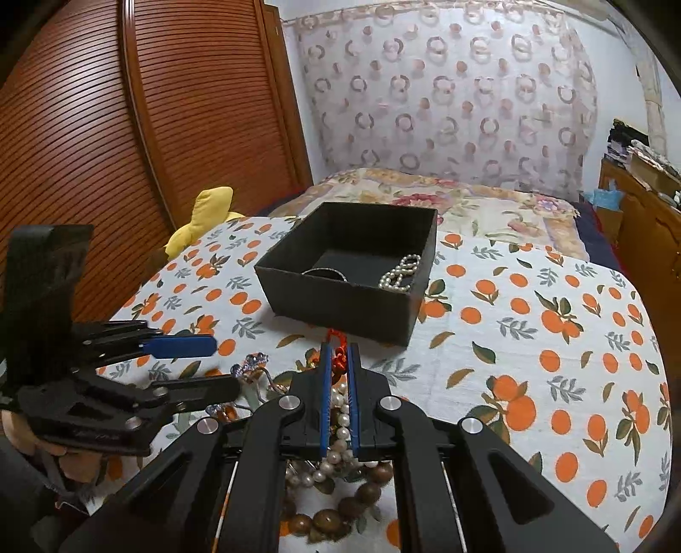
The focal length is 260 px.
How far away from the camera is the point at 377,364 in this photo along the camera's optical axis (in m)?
0.185

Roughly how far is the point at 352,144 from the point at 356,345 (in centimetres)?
221.6

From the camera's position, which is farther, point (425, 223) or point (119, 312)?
point (119, 312)

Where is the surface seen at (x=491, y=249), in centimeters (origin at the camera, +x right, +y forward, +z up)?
(17.8, 26.7, 4.4)

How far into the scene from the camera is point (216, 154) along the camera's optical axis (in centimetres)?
84.4

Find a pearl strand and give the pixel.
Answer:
(400, 272)

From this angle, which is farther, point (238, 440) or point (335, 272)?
point (335, 272)

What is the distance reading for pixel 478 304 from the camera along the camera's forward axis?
21.0 cm

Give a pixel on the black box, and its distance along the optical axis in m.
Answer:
(353, 298), 0.178 m

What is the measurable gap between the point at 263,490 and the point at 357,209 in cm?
26.6

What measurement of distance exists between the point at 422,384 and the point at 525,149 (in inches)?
80.02

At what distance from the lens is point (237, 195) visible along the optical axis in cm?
99.5

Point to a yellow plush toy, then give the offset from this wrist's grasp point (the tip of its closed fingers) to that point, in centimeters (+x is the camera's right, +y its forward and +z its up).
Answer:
[204,213], offset (-33.1, 43.8, 21.8)

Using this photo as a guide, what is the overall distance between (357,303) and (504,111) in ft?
6.551

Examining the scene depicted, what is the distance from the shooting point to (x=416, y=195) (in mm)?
1122

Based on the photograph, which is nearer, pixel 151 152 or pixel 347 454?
pixel 347 454

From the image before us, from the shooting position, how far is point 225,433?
0.065m

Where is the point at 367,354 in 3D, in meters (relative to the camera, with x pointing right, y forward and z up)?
(0.021, 0.194, -0.051)

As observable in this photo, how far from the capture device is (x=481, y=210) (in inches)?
37.03

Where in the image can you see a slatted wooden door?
(128, 149)

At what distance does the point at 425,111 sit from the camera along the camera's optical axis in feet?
5.040
